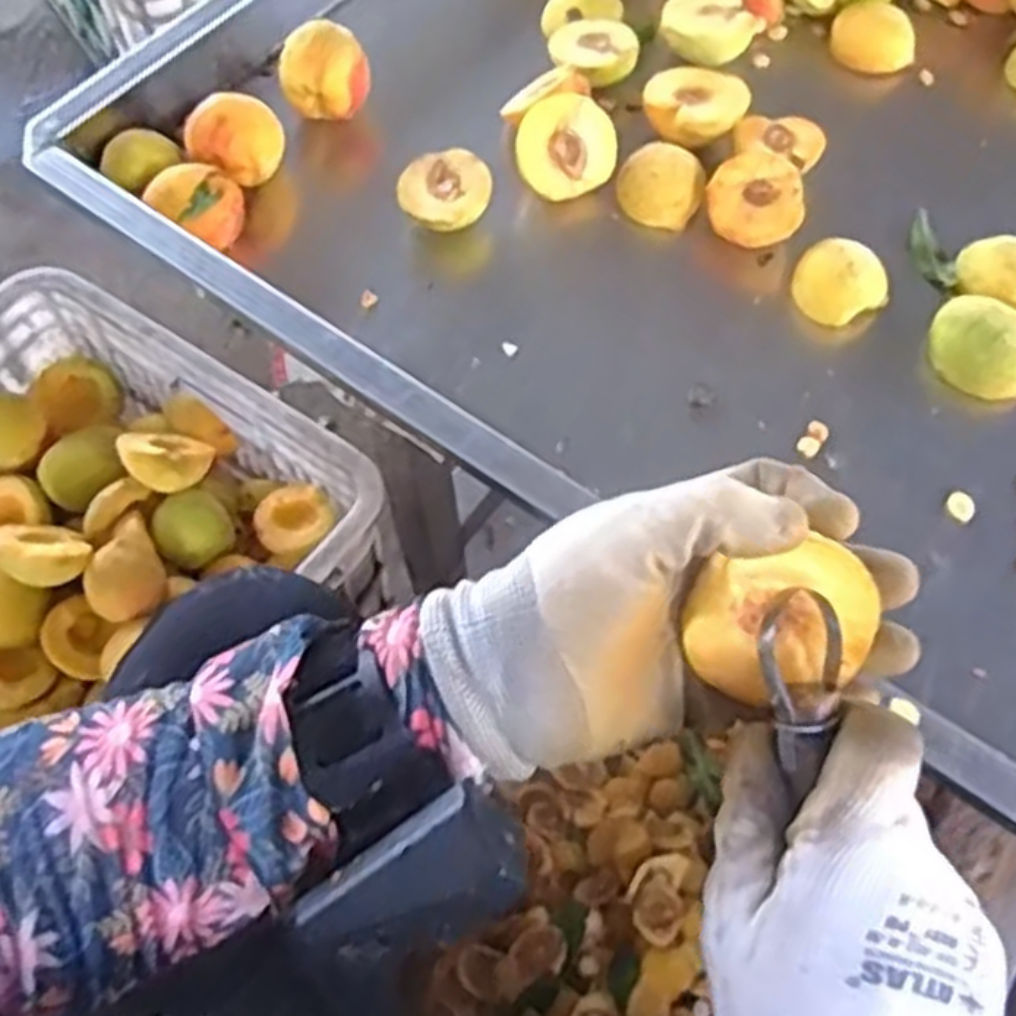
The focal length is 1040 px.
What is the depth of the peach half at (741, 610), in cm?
34.4
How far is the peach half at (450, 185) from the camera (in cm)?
66.6
